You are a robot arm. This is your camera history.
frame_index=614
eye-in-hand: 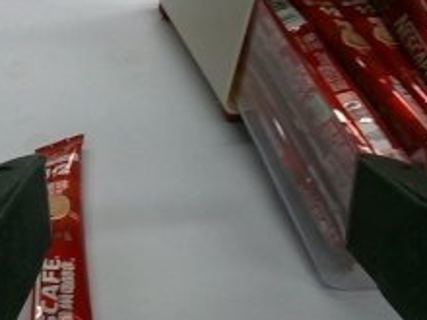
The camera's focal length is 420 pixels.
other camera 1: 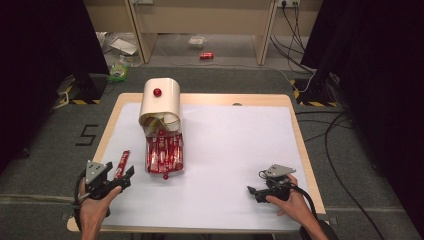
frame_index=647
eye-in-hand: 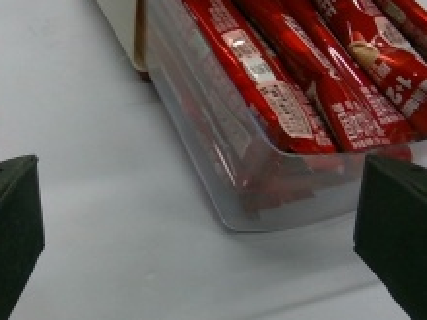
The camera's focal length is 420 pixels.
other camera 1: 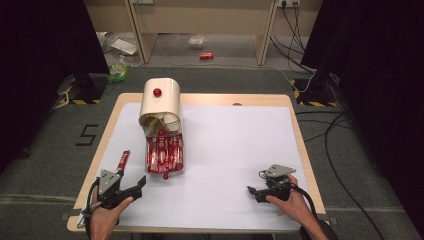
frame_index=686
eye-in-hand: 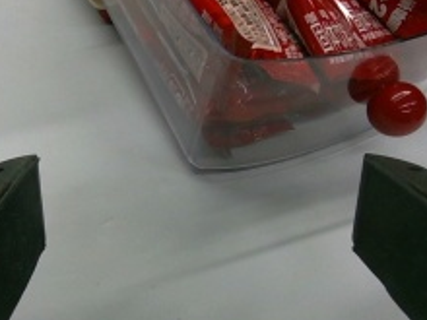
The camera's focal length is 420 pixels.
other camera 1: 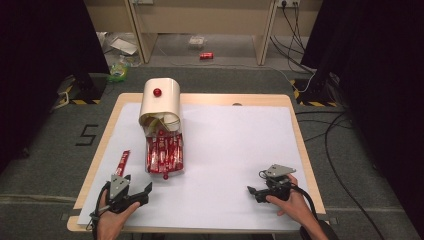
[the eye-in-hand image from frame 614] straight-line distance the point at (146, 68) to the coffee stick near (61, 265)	15.7 centimeters
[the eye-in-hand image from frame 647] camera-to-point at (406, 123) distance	18.3 centimeters
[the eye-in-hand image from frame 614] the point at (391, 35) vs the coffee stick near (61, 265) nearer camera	the coffee stick near (61, 265)
